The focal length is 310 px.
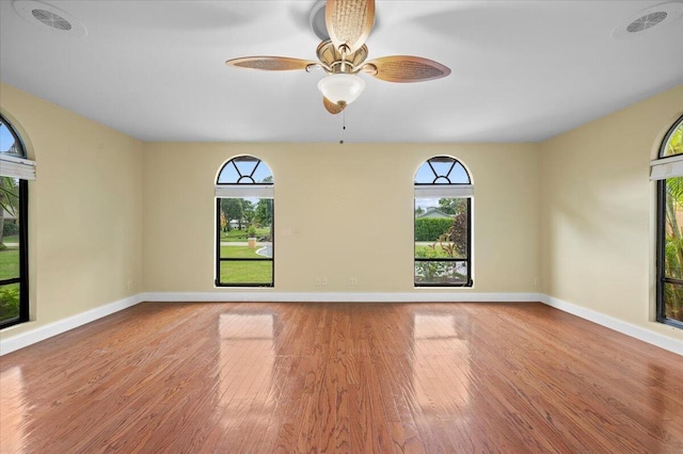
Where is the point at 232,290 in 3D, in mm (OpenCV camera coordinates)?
(-1800, 1045, 5148)

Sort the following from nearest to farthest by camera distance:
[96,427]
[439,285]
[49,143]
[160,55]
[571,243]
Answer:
[96,427]
[160,55]
[49,143]
[571,243]
[439,285]

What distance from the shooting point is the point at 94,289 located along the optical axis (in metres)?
4.18

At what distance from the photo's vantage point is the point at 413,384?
2455 millimetres

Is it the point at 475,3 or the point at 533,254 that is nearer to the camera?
the point at 475,3

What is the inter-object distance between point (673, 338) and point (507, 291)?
2.12 meters

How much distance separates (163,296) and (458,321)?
458cm

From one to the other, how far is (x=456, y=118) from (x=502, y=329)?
2683 millimetres

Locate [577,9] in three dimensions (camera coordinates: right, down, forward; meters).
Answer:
(1.52, -1.40, 2.01)

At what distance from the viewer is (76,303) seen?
388 cm

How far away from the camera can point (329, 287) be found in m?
5.17

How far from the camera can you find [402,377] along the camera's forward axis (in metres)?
2.55

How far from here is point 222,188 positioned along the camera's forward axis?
5168mm

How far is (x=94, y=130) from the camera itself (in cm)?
415

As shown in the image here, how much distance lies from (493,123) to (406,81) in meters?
2.51

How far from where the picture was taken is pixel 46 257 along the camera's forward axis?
348cm

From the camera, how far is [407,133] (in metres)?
4.64

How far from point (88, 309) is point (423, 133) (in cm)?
515

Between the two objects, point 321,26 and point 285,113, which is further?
point 285,113

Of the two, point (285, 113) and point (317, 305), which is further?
point (317, 305)

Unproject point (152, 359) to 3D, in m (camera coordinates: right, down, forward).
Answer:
(-1.77, 1.24, 2.92)

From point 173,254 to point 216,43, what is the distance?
12.5 ft

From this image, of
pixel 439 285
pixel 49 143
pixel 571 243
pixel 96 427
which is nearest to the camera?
pixel 96 427
